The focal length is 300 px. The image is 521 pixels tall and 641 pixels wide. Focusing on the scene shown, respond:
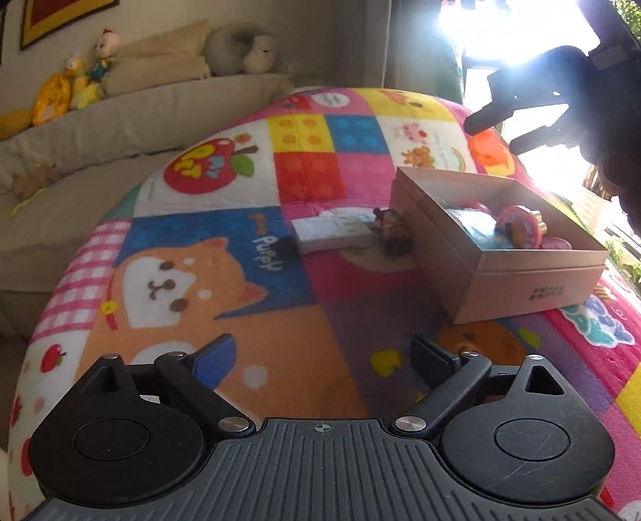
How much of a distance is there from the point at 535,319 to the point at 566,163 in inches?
88.92

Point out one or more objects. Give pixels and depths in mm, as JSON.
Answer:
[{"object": "white flat box", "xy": [333, 235], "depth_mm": 294}, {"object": "small brown toy", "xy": [393, 231], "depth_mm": 291}, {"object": "blue-white packet", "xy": [481, 227], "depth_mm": 257}, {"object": "colourful play mat", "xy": [305, 172], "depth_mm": 416}]

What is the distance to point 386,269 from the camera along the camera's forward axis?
27.7 centimetres

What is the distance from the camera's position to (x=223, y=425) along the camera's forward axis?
0.060 metres

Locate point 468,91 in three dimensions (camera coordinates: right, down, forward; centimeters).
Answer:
(157.2, -183.6, 252.3)

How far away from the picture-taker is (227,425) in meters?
0.061

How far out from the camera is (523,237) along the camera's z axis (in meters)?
0.249

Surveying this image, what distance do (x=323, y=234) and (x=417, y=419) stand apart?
0.241 metres

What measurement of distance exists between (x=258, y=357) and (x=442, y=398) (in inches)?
5.62

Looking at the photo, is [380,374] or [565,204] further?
[565,204]

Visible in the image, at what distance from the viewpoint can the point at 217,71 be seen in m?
0.940

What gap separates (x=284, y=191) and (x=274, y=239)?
10.8 centimetres

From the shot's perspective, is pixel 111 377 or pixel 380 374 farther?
pixel 380 374

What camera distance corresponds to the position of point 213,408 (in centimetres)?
6.6

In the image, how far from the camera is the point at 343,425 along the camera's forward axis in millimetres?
61

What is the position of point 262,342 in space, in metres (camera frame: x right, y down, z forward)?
(-0.041, 0.054, 0.201)

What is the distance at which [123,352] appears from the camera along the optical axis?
17.7 centimetres

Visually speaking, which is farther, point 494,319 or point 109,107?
point 109,107
